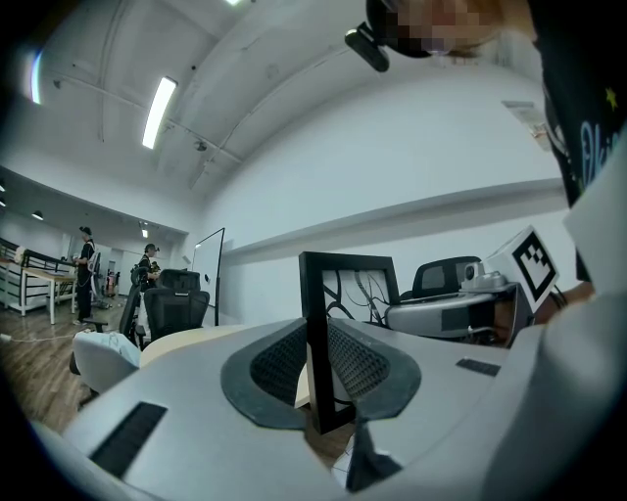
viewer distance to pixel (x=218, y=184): 2576 millimeters
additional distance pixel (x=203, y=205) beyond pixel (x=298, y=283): 1678 millimeters
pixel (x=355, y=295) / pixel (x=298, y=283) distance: 1085 millimeters
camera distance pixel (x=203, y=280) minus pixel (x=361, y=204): 743 millimeters
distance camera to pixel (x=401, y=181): 761 millimeters
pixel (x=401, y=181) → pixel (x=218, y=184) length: 3195 millimeters
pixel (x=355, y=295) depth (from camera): 126 millimeters
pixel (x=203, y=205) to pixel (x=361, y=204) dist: 3527 millimeters
